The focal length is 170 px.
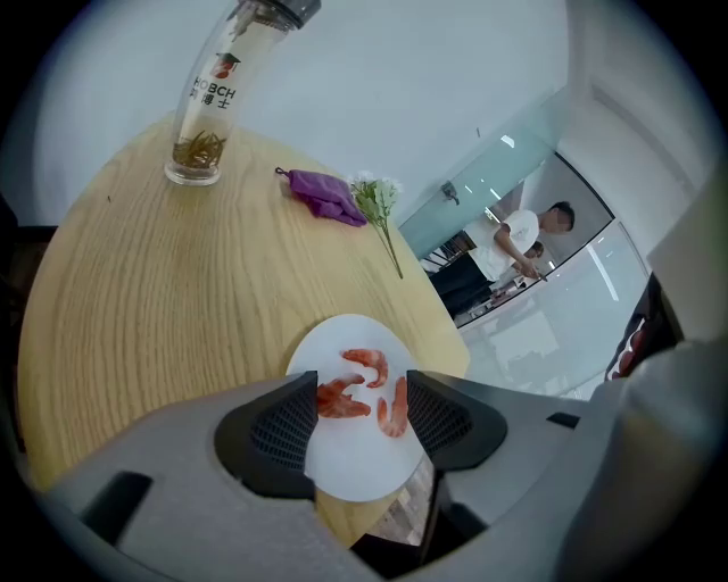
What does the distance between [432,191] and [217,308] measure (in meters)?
1.292

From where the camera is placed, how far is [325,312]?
15.4 cm

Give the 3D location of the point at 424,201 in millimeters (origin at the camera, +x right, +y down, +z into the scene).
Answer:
(433, -609, 1096)

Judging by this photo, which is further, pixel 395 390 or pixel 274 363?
pixel 395 390

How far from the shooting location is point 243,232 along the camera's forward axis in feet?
0.439

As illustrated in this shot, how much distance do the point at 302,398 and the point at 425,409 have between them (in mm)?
63

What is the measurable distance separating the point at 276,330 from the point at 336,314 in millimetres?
60

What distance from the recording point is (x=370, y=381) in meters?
0.137

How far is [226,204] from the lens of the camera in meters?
0.133

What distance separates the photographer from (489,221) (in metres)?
2.744

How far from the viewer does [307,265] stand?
17.0 centimetres

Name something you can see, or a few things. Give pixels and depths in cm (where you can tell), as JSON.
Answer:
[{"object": "plate", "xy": [358, 460]}, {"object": "shrimps", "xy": [366, 360], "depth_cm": 14.4}]

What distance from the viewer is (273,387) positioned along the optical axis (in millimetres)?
67

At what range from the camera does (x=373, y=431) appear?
0.112m

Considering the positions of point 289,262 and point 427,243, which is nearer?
point 289,262

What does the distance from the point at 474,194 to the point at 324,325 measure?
5.235ft

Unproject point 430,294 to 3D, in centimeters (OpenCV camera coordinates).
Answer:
(15.9, 1.6, 38.9)

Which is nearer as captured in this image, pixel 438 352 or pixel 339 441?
pixel 339 441
